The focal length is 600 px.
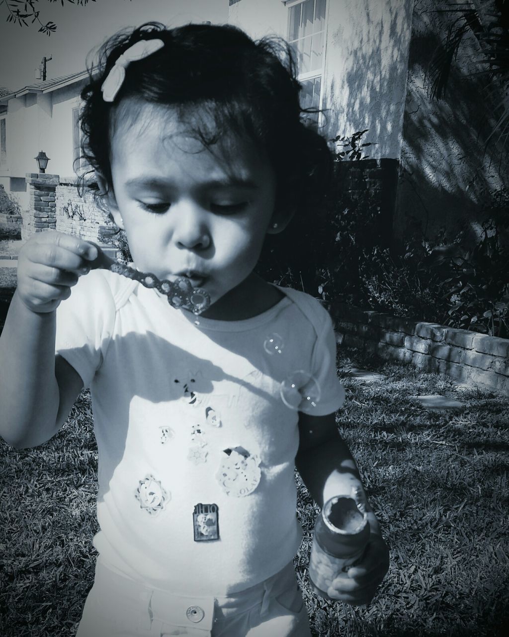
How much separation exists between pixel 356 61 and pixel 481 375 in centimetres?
147

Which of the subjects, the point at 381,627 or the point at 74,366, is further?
the point at 381,627

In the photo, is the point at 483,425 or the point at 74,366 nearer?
the point at 74,366

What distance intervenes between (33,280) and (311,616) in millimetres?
889

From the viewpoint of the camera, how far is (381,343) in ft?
8.62

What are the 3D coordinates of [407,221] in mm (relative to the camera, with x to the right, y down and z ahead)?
(728, -460, 2861)

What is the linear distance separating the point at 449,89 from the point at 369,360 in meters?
1.07

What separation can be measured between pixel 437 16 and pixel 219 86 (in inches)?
56.6

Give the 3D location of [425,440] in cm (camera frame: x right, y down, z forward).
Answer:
(52, 37, 184)

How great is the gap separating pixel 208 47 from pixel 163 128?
12cm

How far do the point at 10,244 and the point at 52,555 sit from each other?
2.35 feet

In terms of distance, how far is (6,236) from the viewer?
0.78 m

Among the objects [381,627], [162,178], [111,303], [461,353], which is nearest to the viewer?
[162,178]

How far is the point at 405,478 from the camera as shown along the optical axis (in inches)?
62.7

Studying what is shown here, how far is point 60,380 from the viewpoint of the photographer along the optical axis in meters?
0.58

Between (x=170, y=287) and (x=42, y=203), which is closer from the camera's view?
(x=170, y=287)

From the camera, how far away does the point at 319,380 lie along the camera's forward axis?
2.28 ft

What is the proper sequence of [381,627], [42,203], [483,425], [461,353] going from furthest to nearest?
[461,353]
[483,425]
[381,627]
[42,203]

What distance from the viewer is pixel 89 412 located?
184 centimetres

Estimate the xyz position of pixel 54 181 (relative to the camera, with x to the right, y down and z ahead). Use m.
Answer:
(-0.26, -0.18, 0.78)

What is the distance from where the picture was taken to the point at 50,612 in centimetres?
108

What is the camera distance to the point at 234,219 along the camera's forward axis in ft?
1.80

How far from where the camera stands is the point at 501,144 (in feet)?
7.22
